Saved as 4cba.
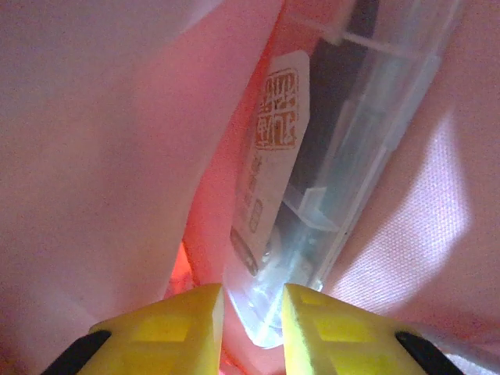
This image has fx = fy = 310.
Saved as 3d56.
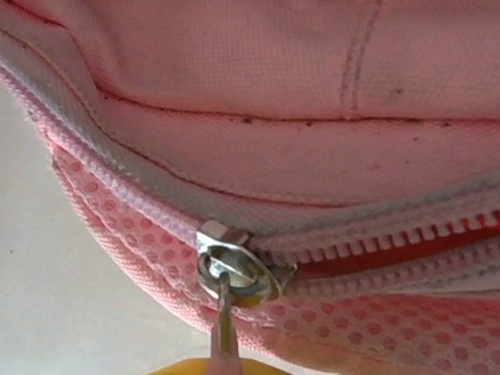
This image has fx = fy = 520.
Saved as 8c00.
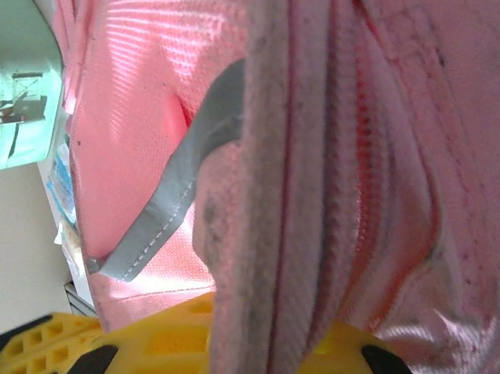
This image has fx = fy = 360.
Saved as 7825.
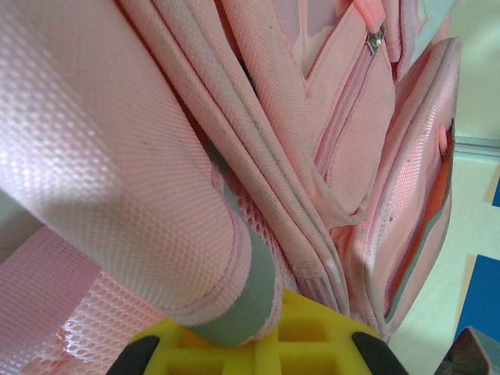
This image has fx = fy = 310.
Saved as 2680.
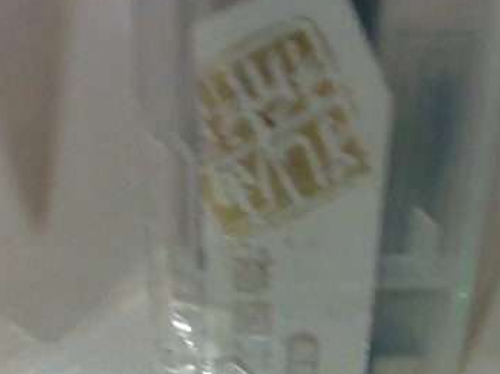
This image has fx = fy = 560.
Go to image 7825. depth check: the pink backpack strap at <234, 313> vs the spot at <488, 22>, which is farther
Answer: The spot at <488, 22>
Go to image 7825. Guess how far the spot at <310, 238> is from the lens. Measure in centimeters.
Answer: 11.0 cm
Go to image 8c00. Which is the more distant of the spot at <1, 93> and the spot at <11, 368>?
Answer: The spot at <1, 93>
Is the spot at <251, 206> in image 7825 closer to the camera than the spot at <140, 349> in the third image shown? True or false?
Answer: False
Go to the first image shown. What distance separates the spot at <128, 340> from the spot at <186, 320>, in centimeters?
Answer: 1.4 cm
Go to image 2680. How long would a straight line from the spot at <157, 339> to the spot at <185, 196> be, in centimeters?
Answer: 3.4 cm
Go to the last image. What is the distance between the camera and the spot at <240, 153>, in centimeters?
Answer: 6.7 cm
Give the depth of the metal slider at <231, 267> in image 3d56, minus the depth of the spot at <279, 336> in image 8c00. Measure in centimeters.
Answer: 4.6 cm
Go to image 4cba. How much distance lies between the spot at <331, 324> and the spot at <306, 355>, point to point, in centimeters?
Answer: 1.7 cm
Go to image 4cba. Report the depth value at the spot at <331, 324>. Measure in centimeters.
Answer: 7.2 cm
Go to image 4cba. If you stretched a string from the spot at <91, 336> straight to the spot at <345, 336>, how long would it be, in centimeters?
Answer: 5.7 cm
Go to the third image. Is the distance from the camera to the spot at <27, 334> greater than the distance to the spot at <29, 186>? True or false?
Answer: False
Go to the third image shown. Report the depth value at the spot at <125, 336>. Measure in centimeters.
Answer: 6.6 cm
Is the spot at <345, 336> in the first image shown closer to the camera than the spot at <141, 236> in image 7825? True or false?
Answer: False
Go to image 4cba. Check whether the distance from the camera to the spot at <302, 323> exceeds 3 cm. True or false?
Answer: True
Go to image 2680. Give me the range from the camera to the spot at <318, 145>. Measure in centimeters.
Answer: 6.6 cm
